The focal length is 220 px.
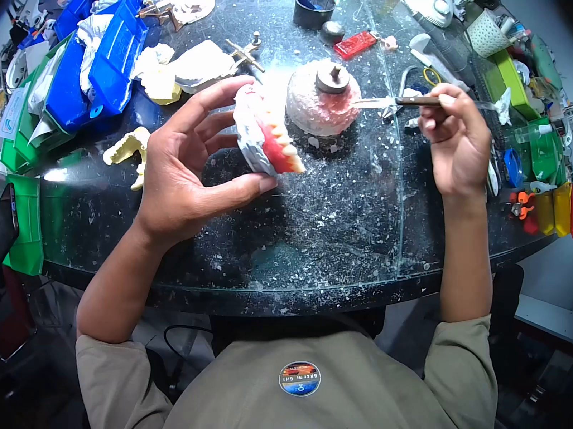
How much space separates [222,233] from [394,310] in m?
1.160

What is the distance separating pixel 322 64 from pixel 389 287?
0.258m

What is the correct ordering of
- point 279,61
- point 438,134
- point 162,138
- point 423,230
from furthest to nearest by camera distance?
point 423,230 → point 279,61 → point 438,134 → point 162,138

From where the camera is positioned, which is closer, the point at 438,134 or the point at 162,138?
the point at 162,138

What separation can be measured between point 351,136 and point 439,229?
6.75 inches

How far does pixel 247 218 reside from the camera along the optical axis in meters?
0.222

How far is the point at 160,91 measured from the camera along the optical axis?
0.187 m

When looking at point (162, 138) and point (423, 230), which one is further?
point (423, 230)

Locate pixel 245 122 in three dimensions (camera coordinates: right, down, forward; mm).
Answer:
(-26, -58, 128)

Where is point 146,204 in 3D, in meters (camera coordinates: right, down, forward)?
(-0.103, -0.007, 0.138)

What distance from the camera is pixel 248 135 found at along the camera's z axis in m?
0.129

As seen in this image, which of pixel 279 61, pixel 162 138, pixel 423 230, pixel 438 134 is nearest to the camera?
pixel 162 138

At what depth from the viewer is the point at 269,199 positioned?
0.223 m

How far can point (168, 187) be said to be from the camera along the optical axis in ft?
0.427

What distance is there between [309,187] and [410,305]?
118.0 centimetres

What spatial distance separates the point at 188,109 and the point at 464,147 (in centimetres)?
22.2

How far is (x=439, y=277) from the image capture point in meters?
0.248

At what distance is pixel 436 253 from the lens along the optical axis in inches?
9.63

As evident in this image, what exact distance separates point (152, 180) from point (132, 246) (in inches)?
2.50

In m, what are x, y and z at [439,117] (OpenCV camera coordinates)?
(0.168, -0.104, 0.180)

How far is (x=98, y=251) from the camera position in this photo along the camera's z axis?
0.207 m

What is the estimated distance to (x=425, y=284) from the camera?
0.807 ft
